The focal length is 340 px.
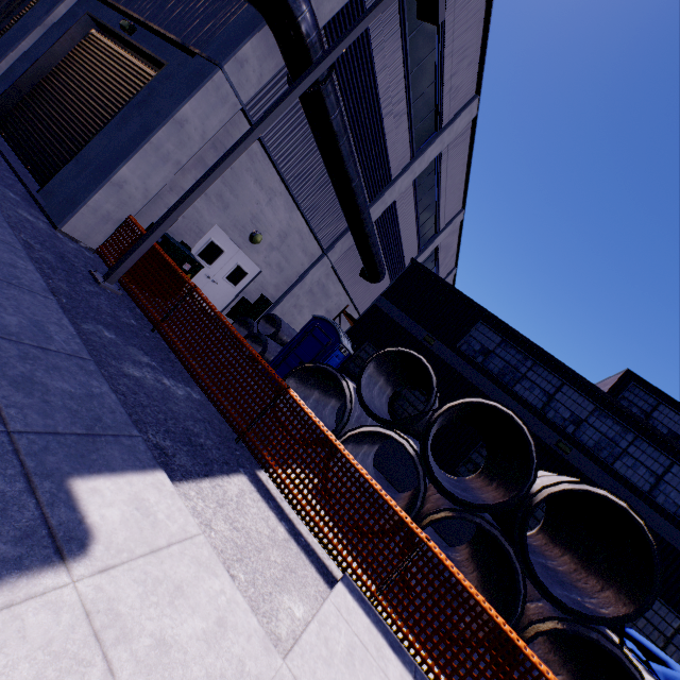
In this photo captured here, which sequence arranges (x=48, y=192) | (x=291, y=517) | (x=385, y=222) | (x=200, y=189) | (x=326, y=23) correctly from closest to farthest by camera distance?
(x=291, y=517) < (x=200, y=189) < (x=48, y=192) < (x=326, y=23) < (x=385, y=222)

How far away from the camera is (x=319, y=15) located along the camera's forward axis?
8.28m

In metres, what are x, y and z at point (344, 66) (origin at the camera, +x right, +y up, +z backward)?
(0.14, 7.97, -9.90)

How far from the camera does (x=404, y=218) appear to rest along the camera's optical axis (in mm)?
18172

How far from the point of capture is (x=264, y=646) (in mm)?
2703

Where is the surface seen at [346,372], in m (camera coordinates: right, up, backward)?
(0.30, -1.42, -14.85)

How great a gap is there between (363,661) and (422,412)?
4.94 metres

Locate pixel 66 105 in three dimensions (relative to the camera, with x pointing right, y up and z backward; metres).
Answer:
(-7.83, 6.71, -9.73)

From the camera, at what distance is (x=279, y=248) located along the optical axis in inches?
508

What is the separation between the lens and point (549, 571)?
23.1ft

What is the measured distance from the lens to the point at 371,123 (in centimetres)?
1209

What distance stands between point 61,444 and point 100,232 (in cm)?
703

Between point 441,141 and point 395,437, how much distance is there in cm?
1458

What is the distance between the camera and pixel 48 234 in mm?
6840

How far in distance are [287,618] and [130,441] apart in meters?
2.36

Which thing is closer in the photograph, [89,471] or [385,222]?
[89,471]

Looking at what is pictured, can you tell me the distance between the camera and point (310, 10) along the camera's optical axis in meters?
6.99

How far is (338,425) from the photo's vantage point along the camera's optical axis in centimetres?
792

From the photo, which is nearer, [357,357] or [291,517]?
[291,517]

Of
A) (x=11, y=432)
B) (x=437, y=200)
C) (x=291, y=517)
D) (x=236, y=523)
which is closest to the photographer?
(x=11, y=432)

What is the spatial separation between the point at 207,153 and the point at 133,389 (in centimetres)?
690

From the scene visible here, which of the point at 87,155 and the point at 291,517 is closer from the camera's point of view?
the point at 291,517

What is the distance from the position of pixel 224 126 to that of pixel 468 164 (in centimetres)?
1526
